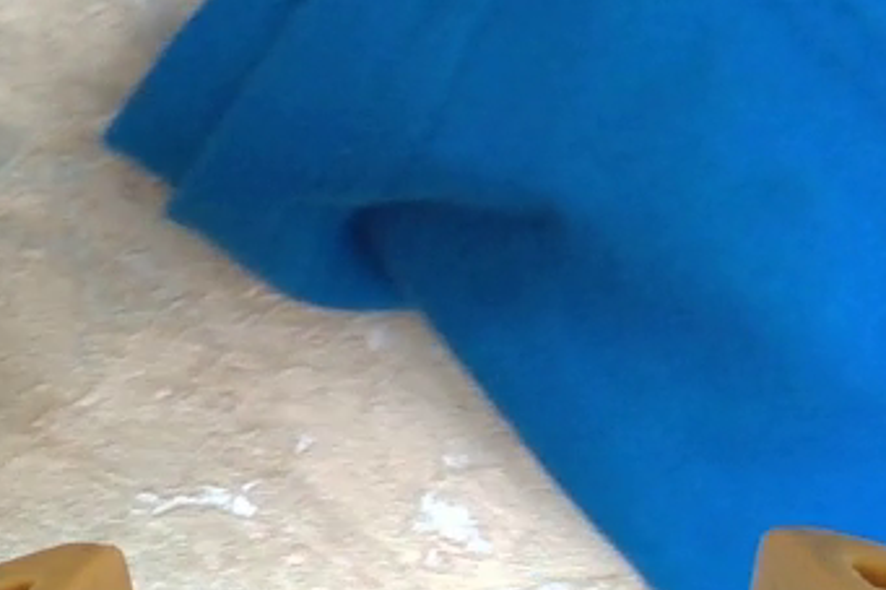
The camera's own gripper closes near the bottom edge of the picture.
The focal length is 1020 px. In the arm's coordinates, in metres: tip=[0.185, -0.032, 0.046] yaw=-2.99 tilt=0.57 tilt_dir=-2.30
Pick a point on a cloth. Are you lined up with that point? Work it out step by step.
Cloth: pixel (752, 29)
Spot straight below the gripper: (305, 460)
Gap right in the picture: about 0.064 m
Gap up in the picture: about 0.055 m
Picture right, in the arm's axes = (cos(yaw), sin(yaw)) = (cos(-2.99), sin(-2.99)) = (-0.989, -0.151)
Picture up, in the arm's axes = (-sin(yaw), cos(yaw)) = (0.151, -0.989)
Move = gap right * picture right + gap up * picture up = 0.064 * (-0.989, -0.151) + 0.055 * (0.151, -0.989) = (-0.055, -0.064) m
Goal = tip + move = (0.185, -0.032) + (-0.055, -0.064) = (0.130, -0.096) m
Length of the move = sqrt((-0.055)^2 + (-0.064)^2) = 0.084 m
Lined up (within 0.02 m)? 0.084 >= 0.02, so no
